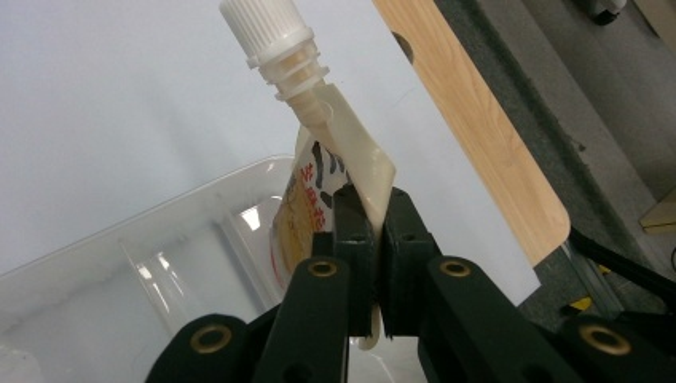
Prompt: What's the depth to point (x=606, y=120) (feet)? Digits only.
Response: 4.2

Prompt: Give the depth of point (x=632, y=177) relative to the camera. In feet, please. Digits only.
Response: 4.1

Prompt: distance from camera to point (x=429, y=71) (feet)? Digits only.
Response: 1.1

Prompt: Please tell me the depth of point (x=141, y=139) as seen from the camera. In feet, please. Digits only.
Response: 0.8

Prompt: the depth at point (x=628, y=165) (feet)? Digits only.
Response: 4.1

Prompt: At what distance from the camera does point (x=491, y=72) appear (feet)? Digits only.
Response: 3.9

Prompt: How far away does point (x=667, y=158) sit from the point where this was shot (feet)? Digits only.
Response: 4.3

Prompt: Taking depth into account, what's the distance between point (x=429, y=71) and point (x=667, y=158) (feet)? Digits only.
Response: 4.9

